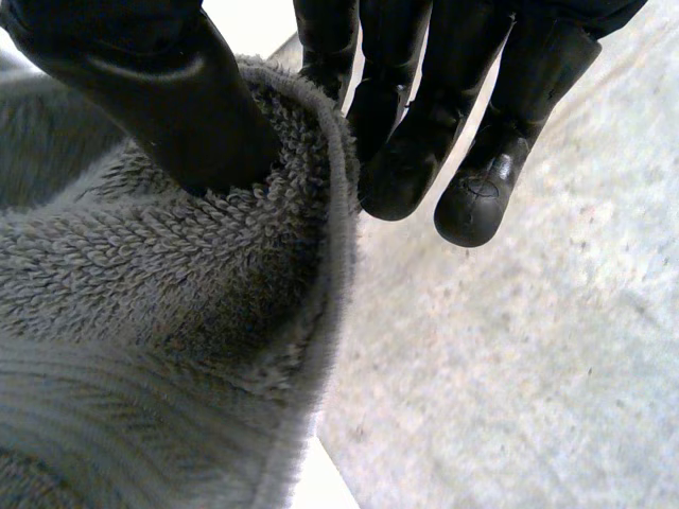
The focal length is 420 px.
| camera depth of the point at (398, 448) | 720 millimetres |
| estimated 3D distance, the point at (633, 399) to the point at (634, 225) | 268 millimetres |
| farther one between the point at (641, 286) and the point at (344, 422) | the point at (344, 422) |
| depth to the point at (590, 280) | 667 millimetres |
